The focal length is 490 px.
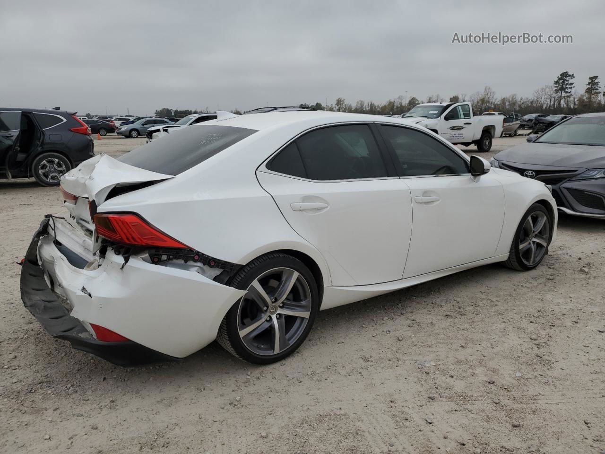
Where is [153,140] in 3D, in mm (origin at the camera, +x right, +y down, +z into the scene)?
(-1189, -690, 3930)

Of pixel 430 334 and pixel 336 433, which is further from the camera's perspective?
pixel 430 334

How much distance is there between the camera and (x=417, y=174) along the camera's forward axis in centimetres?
383

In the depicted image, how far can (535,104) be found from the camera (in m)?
76.3

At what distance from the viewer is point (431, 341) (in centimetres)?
350

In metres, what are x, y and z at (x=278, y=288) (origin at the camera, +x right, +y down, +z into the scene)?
(-0.15, 0.39, 3.08)

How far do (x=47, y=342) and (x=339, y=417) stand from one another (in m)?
2.12

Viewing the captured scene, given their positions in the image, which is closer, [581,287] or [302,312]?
[302,312]

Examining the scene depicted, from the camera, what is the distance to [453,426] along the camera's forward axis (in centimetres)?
256

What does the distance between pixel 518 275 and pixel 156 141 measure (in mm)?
3561

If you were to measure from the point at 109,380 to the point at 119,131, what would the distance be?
35.8m

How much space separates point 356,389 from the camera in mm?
2906

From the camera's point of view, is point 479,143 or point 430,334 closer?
point 430,334

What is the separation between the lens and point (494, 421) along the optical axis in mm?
2602

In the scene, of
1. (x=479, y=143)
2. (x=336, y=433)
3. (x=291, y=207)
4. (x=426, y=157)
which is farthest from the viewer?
(x=479, y=143)

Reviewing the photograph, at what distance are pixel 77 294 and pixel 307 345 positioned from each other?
5.02 ft

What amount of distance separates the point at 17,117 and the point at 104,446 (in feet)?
31.0

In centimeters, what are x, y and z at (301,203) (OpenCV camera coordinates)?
(-1, -15, 311)

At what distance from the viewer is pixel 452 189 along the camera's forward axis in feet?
12.9

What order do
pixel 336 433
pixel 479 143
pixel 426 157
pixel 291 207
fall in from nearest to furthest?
pixel 336 433 → pixel 291 207 → pixel 426 157 → pixel 479 143

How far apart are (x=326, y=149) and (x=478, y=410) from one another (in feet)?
6.17

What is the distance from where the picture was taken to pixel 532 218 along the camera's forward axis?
488 centimetres

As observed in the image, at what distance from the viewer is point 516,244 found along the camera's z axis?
4.69 m
